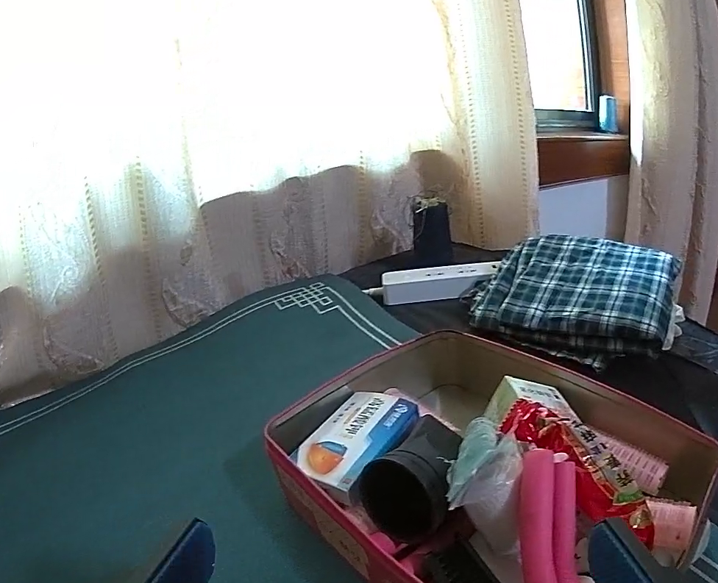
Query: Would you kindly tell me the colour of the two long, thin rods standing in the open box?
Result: The two long, thin rods are pink.
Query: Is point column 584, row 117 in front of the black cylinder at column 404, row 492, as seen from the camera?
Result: No
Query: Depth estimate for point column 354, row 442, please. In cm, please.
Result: 27.0 cm
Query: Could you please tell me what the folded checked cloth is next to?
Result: The folded checked cloth is next to a white power strip.
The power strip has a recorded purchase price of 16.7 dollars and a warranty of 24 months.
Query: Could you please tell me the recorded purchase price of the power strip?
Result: The recorded purchase price of the power strip is 16.7 dollars.
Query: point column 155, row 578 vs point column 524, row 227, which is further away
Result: Point column 524, row 227
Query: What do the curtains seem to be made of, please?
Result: Light, patterned fabric
